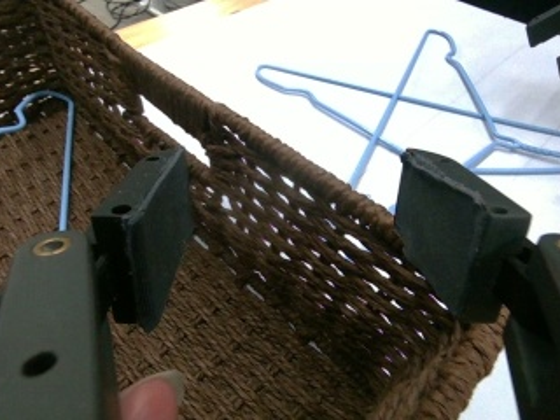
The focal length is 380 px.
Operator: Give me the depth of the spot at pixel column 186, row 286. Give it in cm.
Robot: 24.0cm
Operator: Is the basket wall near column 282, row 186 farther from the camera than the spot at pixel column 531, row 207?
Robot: no
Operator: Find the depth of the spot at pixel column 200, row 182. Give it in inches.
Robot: 8.9in
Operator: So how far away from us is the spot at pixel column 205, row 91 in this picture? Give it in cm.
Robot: 38.3cm
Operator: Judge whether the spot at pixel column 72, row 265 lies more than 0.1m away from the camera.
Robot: no
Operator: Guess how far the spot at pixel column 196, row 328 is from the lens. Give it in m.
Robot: 0.224m
